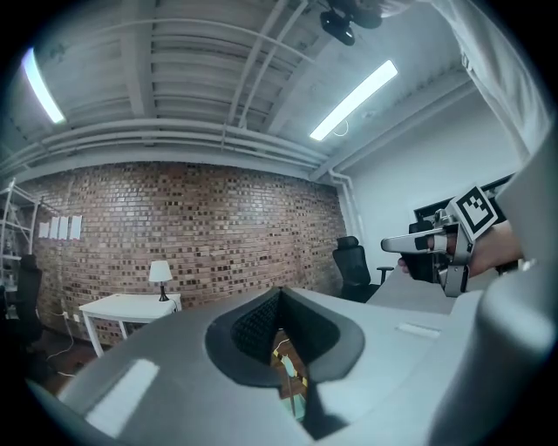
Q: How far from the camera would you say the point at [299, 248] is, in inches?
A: 76.9 in.
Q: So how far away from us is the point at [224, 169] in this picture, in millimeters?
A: 1686 mm.
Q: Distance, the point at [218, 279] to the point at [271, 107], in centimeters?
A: 227.6 cm.
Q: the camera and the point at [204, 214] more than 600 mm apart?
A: Yes.
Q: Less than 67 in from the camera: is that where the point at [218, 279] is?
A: Yes.
